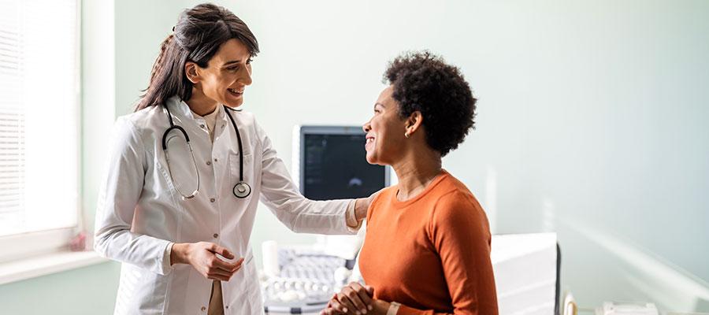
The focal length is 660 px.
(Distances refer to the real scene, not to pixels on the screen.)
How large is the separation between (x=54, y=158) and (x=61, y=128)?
130 millimetres

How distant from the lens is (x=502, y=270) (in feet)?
7.79

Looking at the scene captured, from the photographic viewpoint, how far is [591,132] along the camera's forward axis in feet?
8.74

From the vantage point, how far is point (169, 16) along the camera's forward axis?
10.5 feet

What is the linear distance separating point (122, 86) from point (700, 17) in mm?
2365

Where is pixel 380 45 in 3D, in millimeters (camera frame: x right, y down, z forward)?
(117, -512, 3008)

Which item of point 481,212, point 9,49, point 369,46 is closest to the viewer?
point 481,212

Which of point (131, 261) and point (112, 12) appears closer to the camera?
point (131, 261)

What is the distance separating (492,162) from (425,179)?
162 centimetres

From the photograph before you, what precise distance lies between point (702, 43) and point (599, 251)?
89cm

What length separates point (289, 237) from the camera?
3.21 metres

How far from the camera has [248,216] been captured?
5.48 ft

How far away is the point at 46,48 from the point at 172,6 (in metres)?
0.70

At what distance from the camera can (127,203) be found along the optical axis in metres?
1.50

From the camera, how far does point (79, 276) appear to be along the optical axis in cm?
265

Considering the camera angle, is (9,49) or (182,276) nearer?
(182,276)

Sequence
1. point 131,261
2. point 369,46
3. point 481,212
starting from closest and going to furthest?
point 481,212
point 131,261
point 369,46

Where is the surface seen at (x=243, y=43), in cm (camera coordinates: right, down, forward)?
(-27, -27, 158)

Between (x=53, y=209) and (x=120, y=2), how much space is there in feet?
3.02

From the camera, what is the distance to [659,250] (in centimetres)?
256

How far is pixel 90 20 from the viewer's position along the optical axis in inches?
112

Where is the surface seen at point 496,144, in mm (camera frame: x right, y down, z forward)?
(603, -55, 2799)
